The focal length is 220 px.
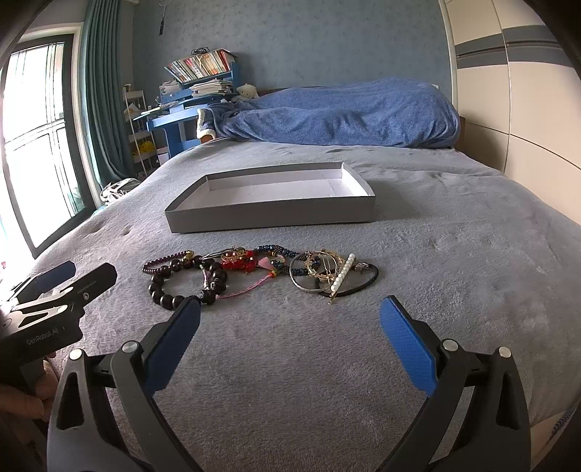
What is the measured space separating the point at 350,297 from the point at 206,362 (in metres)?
0.125

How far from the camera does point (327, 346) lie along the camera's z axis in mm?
140

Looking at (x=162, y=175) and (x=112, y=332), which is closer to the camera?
(x=112, y=332)

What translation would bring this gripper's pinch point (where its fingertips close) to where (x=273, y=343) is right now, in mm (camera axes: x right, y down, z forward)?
(-11, 38, 17)

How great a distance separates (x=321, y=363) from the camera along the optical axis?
0.422ft

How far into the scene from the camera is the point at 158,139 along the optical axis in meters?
1.901

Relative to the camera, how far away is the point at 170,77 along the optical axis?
151.1 centimetres

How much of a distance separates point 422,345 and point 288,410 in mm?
86

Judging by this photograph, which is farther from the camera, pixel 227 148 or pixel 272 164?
pixel 227 148

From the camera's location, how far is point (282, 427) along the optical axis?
92mm

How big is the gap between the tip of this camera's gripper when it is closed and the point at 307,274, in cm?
8.4

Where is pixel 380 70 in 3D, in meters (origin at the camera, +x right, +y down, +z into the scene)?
(0.765, -1.387, 1.340)

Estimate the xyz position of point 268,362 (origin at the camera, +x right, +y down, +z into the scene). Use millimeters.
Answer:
(-13, 83, 133)

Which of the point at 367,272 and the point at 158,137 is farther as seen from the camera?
the point at 158,137

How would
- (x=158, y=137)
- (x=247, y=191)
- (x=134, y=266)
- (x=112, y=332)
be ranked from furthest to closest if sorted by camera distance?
(x=158, y=137)
(x=247, y=191)
(x=134, y=266)
(x=112, y=332)

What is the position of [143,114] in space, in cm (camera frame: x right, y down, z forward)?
(-112.0, -96.3, 128.1)

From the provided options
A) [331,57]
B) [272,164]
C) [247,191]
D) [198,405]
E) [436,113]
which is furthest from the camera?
[331,57]

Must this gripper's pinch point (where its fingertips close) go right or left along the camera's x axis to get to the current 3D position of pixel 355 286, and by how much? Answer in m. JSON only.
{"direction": "right", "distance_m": 0.060}

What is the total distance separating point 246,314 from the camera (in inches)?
6.78

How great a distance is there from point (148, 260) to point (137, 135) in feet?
7.382

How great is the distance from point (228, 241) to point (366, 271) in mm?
168

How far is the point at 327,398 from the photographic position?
107 millimetres

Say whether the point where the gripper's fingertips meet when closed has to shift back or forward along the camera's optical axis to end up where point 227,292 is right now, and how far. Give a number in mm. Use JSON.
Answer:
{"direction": "forward", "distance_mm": 68}

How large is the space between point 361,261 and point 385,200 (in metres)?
0.178

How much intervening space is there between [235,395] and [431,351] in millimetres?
113

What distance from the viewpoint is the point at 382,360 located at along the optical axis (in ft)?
0.404

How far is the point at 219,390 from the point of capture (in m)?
0.113
